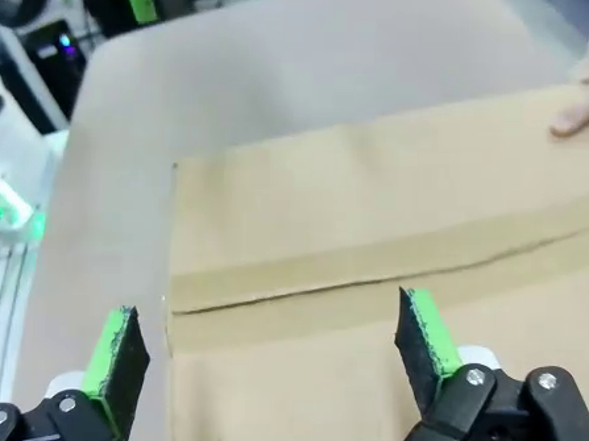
Taking depth into account, the spot at pixel <463, 285> and the spot at pixel <467, 406> are 0.16 meters apart.
The spot at pixel <467, 406> is at a depth of 0.09 meters.
The distance between the camera and the spot at pixel <44, 112> comes out to 1.75 meters.
From where the picture was taken, the spot at pixel <177, 73> is about 0.57 meters away.
The z-distance from the camera to the spot at pixel <409, 261> is 0.25 meters.
From the viewpoint of this photo, the spot at pixel <463, 285> is 0.24 meters away.
